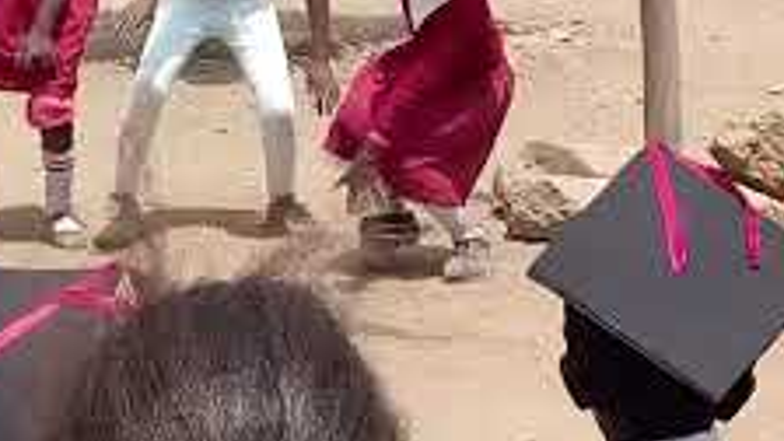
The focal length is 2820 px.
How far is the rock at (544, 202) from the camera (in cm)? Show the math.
Endpoints: (494, 185), (600, 192)
Actual size: about 27.5 cm
Size in the image = sqrt((600 - 494)^2 + (192 - 185)^2) = 106 px
Distance from the camera = focal length * actual size / size in the image = 2820 * 27.5 / 106 = 731.6 cm
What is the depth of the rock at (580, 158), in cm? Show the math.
Endpoints: (517, 154), (624, 163)
Actual size: about 29.5 cm
Size in the image = sqrt((624 - 517)^2 + (163 - 154)^2) = 107 px
Distance from the camera = focal length * actual size / size in the image = 2820 * 29.5 / 107 = 777.5 cm
